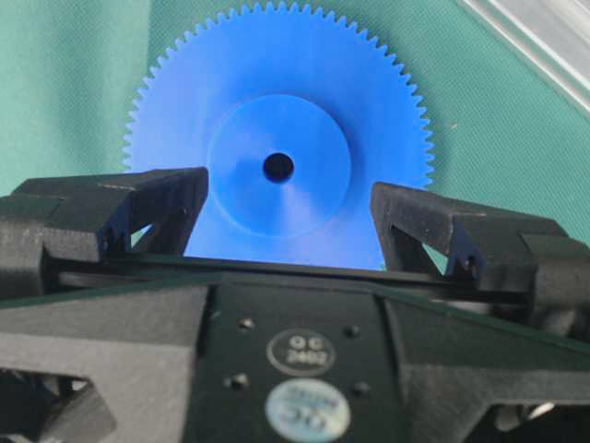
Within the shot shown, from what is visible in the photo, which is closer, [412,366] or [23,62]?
[412,366]

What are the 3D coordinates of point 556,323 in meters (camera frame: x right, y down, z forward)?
(0.052, 0.018, 0.118)

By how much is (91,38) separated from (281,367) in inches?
6.43

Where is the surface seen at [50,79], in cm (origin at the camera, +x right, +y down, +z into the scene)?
(-8.5, -5.3, 21.0)

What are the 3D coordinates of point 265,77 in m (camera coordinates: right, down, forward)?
(-0.008, -0.050, 0.196)

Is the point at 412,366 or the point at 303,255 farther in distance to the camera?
the point at 303,255

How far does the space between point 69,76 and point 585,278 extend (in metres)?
0.176

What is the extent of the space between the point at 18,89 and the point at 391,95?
130 millimetres

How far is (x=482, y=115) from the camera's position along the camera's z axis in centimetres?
21.3

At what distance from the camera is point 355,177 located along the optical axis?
20.8cm

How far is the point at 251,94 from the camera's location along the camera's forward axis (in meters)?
0.198

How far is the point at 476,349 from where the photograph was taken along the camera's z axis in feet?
0.304

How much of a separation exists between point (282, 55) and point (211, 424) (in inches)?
5.68

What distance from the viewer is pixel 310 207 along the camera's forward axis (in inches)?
8.24

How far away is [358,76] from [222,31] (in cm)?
4.6

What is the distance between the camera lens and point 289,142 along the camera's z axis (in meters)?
0.201

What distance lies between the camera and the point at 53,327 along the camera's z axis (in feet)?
0.291

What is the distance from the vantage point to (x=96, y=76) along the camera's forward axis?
21.0cm

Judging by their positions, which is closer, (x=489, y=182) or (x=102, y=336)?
(x=102, y=336)

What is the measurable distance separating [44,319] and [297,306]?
0.126 feet

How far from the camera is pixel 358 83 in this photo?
19.7cm
